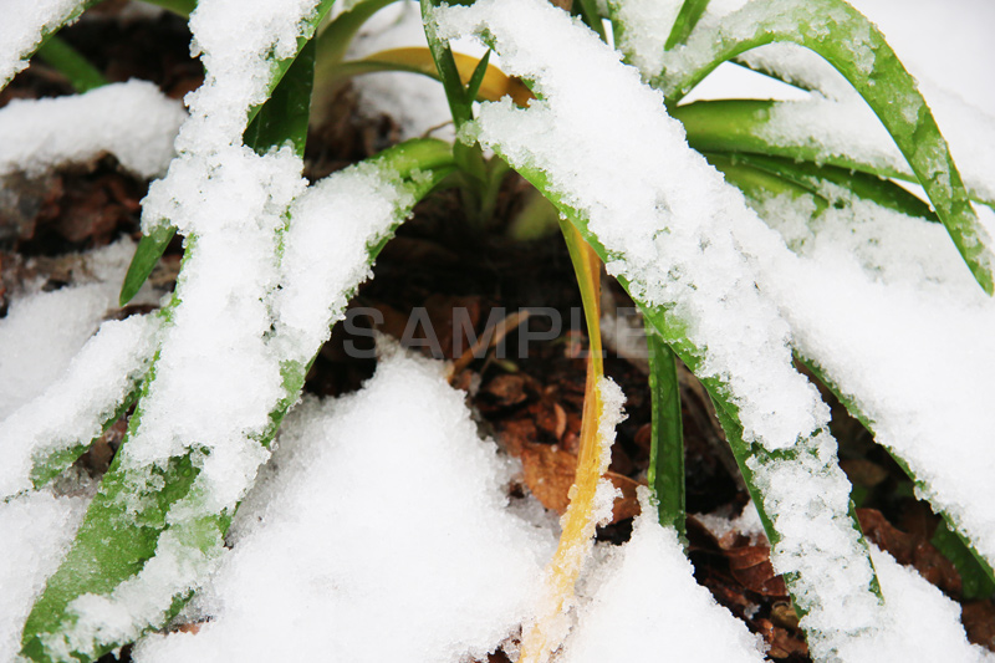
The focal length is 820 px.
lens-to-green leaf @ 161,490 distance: 0.273 m.
